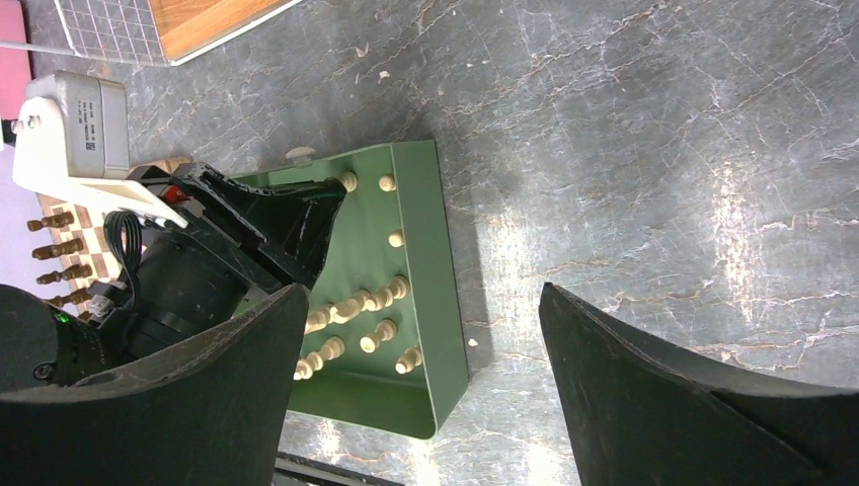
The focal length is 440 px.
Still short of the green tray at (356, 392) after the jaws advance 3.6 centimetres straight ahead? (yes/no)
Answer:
Yes.
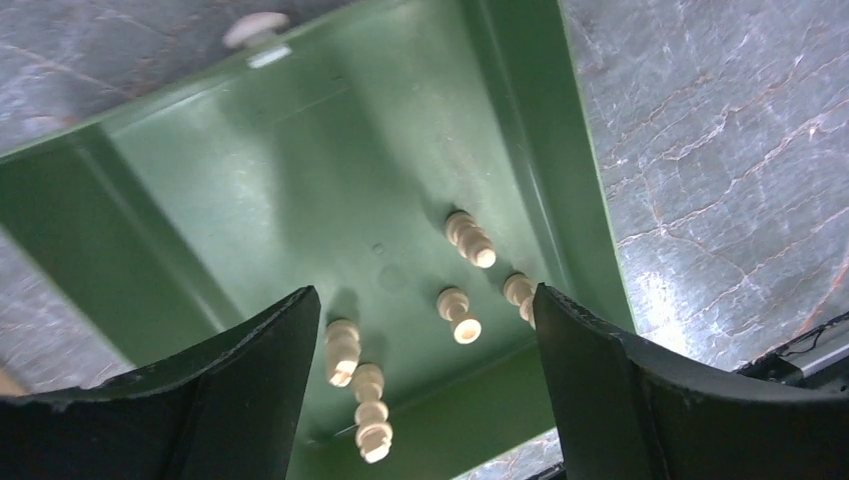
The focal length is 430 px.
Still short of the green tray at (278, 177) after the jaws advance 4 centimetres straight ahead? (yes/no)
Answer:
Yes.
